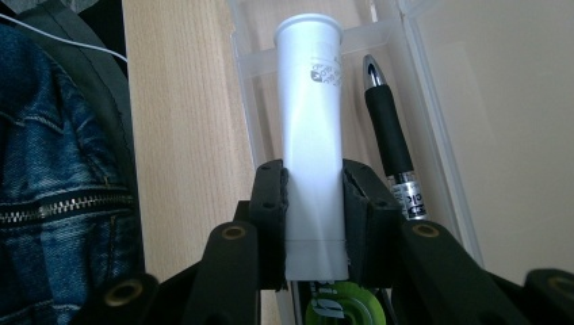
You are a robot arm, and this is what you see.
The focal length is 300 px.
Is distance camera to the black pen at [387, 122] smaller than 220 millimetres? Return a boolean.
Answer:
true
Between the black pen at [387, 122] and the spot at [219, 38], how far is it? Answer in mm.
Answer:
94 millimetres
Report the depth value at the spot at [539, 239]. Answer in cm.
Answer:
12.3 centimetres
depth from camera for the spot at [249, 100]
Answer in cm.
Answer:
14.5 centimetres
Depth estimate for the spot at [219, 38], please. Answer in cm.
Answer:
15.1 centimetres
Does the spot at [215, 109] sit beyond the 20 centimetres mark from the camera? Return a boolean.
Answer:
false
